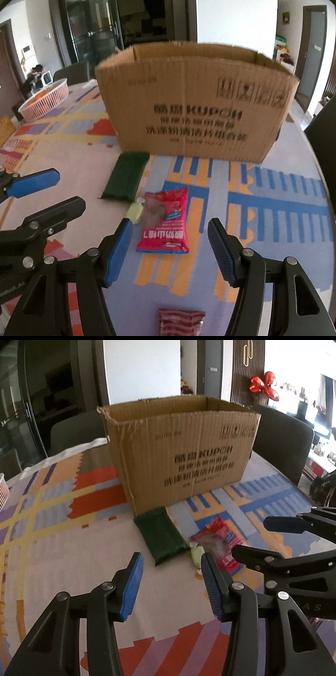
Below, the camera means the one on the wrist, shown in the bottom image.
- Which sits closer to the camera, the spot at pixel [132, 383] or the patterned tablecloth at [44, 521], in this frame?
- The patterned tablecloth at [44, 521]
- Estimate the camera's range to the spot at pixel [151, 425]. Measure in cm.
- 15.3 cm
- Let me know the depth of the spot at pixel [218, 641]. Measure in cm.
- 12.1 cm
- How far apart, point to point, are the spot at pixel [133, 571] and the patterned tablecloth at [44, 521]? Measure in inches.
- 11.1 in
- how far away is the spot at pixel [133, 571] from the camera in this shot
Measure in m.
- 0.091 m
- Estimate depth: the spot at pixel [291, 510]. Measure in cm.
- 24.8 cm
